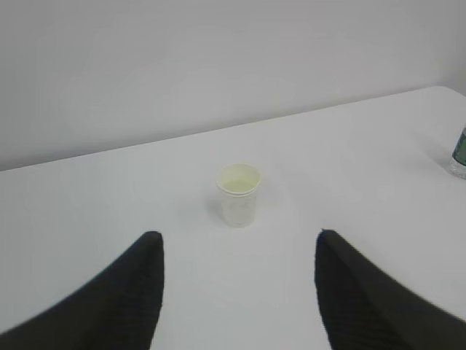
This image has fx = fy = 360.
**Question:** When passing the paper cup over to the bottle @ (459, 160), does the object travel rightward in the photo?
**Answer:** yes

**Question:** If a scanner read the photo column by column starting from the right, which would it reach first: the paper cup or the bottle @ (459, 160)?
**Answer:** the bottle

